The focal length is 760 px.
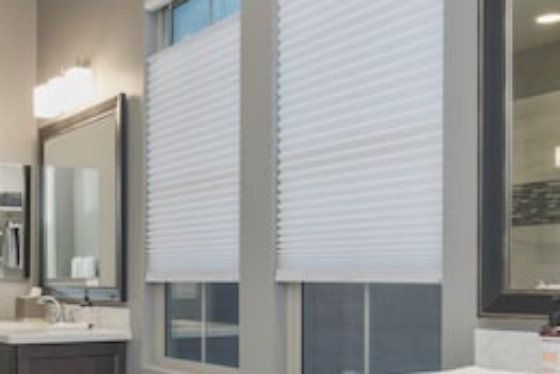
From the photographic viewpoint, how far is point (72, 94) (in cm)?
398

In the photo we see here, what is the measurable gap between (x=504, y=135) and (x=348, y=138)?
1.87ft

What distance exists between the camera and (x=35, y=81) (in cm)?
455

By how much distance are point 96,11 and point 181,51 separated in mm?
896

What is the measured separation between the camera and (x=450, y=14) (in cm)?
228

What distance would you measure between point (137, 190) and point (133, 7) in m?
0.87

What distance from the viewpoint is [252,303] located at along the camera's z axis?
2820 millimetres

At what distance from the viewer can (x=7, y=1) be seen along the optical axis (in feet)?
14.8

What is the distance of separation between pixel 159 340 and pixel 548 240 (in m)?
1.94

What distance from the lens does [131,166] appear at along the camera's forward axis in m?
3.63

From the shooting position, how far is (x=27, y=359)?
3222mm

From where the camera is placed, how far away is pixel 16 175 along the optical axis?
4.37 m

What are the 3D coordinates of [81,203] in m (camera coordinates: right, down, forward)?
(-1.06, 0.08, 3.97)

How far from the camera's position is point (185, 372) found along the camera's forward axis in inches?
126

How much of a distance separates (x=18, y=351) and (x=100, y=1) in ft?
6.06

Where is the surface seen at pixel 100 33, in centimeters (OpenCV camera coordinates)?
(-93, -79, 394)

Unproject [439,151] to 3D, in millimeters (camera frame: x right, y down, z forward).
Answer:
(425, -90, 2281)

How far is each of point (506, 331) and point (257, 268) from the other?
3.33 feet
